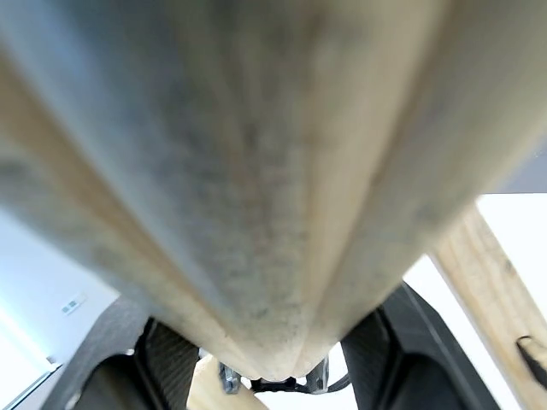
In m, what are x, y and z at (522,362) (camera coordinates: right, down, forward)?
(0.270, 0.153, 0.273)

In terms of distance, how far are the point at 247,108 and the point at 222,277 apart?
1.27 inches

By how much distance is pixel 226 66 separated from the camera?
0.03 metres

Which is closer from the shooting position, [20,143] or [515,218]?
[20,143]

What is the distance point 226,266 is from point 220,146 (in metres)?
0.02

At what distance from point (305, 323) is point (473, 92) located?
0.06m

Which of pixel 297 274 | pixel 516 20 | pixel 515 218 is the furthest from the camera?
pixel 515 218

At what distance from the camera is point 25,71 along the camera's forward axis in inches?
1.26

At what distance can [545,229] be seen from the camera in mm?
372

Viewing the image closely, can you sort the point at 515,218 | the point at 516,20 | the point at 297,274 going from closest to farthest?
the point at 516,20 → the point at 297,274 → the point at 515,218

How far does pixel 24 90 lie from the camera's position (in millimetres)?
33

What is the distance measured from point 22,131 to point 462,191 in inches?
2.60

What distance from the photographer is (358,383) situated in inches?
2.80

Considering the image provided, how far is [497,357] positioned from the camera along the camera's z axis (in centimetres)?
29.4

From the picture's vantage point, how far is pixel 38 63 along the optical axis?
0.104ft

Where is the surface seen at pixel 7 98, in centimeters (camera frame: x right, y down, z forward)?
(-3.5, -1.6, 3.3)

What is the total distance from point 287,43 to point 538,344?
1.338 feet

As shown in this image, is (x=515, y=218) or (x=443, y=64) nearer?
(x=443, y=64)

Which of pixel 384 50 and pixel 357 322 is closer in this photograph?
pixel 384 50

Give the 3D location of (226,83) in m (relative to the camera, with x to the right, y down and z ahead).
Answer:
(-0.006, -0.017, 0.033)

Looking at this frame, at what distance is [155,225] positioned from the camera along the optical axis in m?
0.04

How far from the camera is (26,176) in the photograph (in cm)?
3.8
